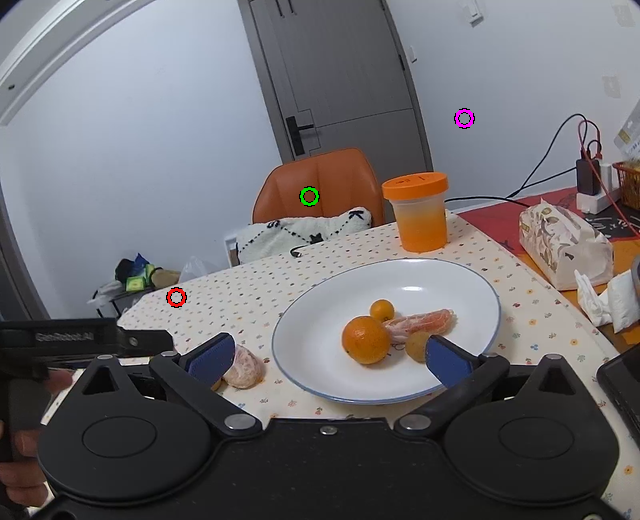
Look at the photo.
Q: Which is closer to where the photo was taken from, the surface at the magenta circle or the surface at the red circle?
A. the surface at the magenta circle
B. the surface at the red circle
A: B
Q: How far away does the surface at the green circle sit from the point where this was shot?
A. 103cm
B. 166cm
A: A
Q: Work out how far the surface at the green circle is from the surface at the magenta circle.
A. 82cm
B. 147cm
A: A
